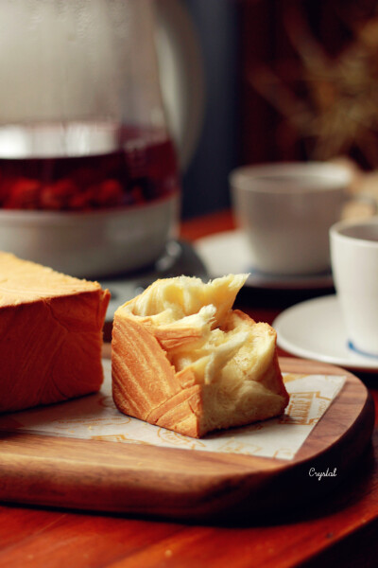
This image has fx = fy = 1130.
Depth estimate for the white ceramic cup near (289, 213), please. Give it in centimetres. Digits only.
79.1
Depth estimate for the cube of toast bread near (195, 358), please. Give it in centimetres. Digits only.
53.9
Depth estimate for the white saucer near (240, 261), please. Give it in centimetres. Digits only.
84.3
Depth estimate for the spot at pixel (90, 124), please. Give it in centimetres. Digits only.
72.0
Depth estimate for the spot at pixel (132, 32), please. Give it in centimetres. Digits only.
74.2
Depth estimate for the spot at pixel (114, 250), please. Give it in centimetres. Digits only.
70.7
